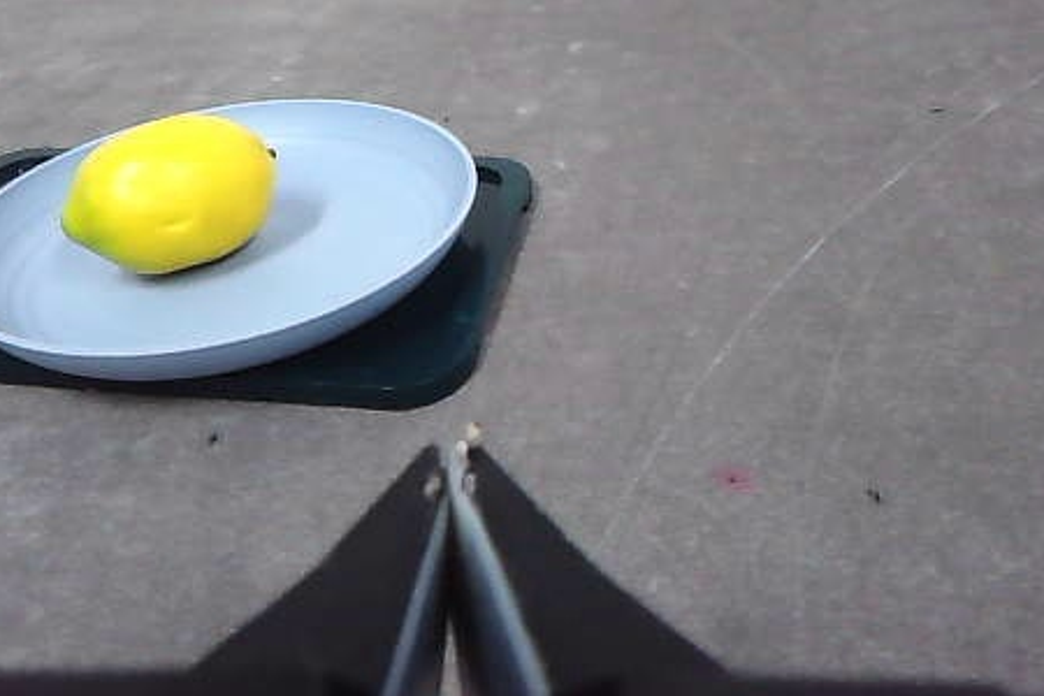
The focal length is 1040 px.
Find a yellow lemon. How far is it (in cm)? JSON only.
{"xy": [172, 193], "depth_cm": 36.3}
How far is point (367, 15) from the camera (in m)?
0.658
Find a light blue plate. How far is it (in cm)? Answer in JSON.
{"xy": [374, 191], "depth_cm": 43.1}
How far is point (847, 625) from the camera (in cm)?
24.8
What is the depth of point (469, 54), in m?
0.585
